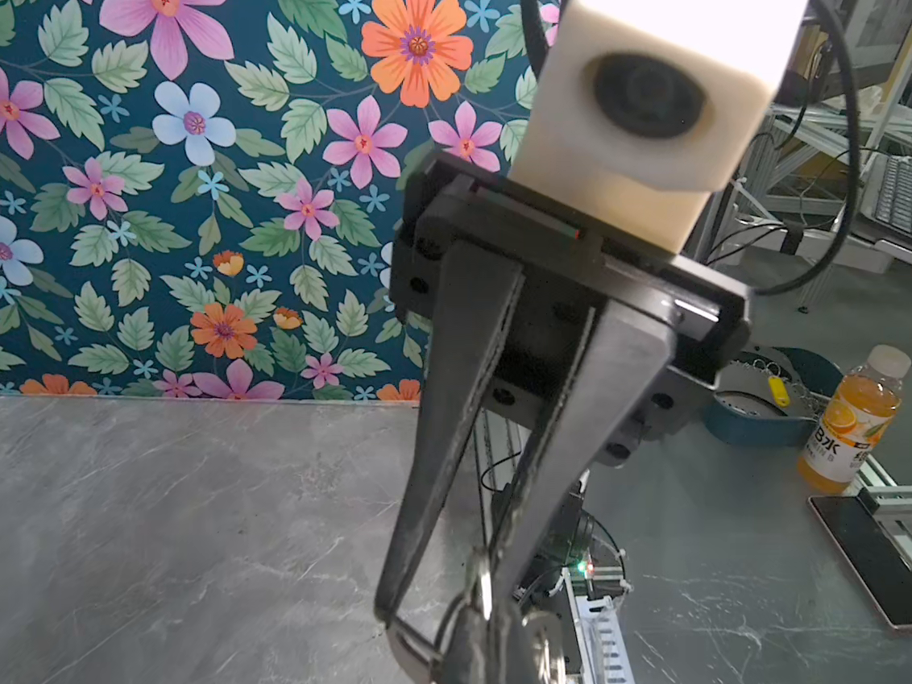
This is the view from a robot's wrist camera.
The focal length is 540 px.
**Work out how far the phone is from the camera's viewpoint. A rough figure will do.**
61 cm.

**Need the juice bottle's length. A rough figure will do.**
20 cm.

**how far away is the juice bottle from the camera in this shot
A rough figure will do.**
67 cm.

